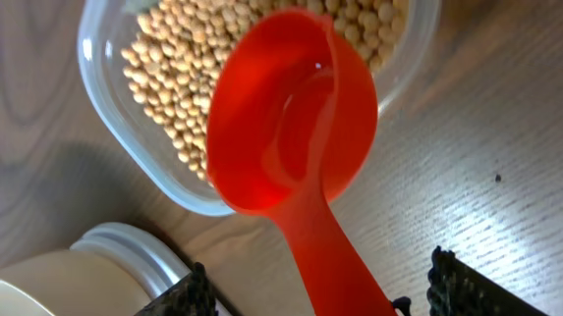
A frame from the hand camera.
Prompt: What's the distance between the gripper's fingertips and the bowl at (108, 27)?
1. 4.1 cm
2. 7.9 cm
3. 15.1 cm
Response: 3.

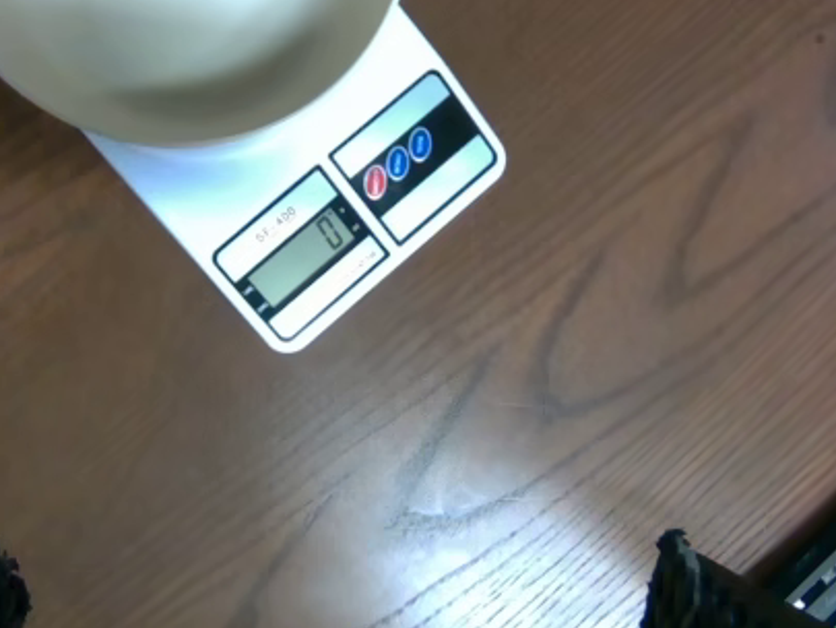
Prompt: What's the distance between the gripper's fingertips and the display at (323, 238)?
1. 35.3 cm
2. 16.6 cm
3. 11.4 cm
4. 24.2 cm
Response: 4.

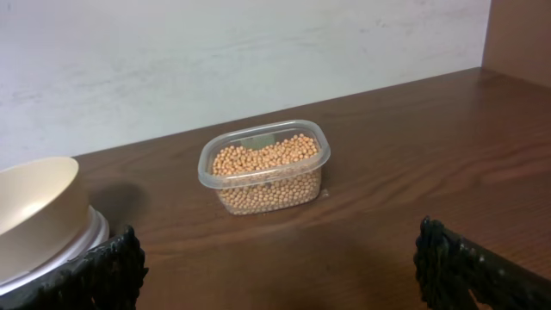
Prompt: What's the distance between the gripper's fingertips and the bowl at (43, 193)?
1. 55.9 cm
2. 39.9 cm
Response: 2.

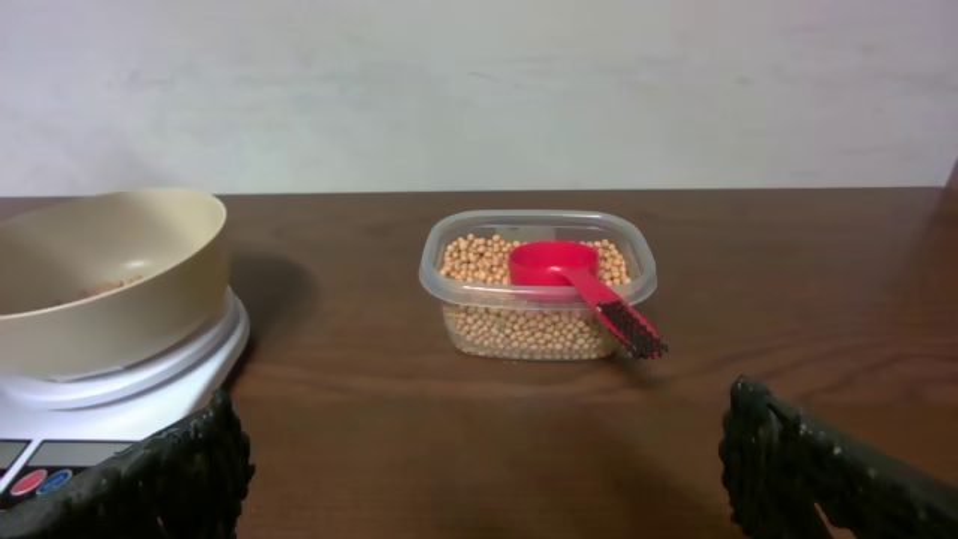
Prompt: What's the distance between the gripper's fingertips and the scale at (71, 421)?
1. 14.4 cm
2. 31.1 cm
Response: 2.

